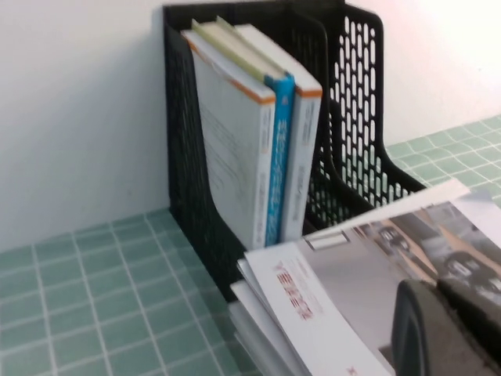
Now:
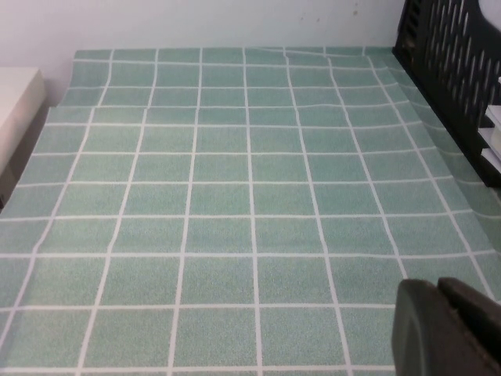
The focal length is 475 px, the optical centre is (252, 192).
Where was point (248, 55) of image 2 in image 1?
[40, 252]
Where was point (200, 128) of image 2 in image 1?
[4, 355]
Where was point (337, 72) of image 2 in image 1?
[124, 249]
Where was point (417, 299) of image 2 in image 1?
on the gripper
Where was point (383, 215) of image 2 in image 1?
out of view
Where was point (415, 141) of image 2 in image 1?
[195, 311]
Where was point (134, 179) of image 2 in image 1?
out of view
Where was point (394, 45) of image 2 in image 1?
[169, 205]
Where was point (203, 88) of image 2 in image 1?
out of view
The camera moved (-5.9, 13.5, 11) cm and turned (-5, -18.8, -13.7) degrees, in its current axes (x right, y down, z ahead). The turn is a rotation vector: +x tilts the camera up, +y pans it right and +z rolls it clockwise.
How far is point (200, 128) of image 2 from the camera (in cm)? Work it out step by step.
Match in image 1: (4, 355)
Lens distortion: small
Corrected for the turn = (4, 355) rotated by (5, 18.8, 13.7) degrees = (159, 257)
Shift in y = 257 - 128 = 129 px
Pixels from centre = 257 - 192 = 65 px
Depth = (focal length * move down - pixels from centre * move ahead) / shift = (475 * 13.5 - 65 * 11) / 129 = (6412.5 - 715) / 129 = 5697.5 / 129 = 44.2 cm
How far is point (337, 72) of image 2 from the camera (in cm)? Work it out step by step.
Match in image 1: (124, 249)
Lens distortion: small
Corrected for the turn = (124, 249) rotated by (5, 18.8, 13.7) degrees = (277, 194)
Shift in y = 194 - 72 = 122 px
Pixels from centre = 194 - 192 = 2 px
Depth = (focal length * move down - pixels from centre * move ahead) / shift = (475 * 13.5 - 2 * 11) / 122 = (6412.5 - 22) / 122 = 6390.5 / 122 = 52.4 cm
